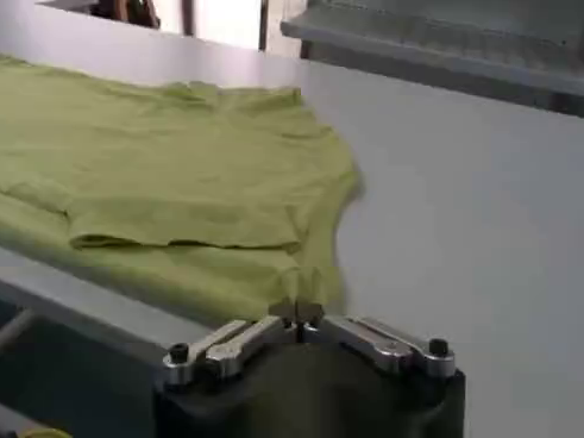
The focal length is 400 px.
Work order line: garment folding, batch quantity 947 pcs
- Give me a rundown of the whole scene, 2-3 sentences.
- A yellow-green garment lies partly folded on a light grey table, with a sleeve laid across it. A dark gripper with metal linkages reaches in from the bottom, its fingertips together at the garment's edge. Grey furniture and a dark item are blurry in the background.
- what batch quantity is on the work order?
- 947 pcs
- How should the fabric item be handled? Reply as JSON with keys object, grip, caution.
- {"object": "yellow-green garment", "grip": "pinch the edge lightly between the fingertips", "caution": "move slowly so the folds don't shift or bunch up"}
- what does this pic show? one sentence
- A gripper with its fingertips at the edge of a yellow-green garment on a light grey table.
- Estimate the distance from the camera to the T-shirt located at column 140, row 179. Use cm. Reply in plain English.
- The T-shirt located at column 140, row 179 sits about 35.2 cm away.
